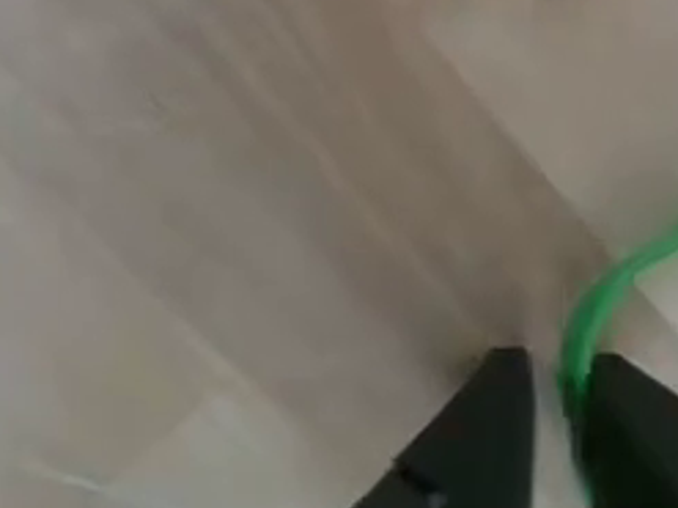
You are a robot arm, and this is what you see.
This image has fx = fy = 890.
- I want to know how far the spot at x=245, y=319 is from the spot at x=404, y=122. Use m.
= 0.03
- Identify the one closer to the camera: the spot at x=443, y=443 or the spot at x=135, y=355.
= spot at x=443, y=443
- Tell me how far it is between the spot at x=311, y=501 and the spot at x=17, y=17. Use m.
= 0.06
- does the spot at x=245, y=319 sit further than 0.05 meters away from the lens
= Yep
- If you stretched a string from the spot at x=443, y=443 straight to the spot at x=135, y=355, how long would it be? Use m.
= 0.04
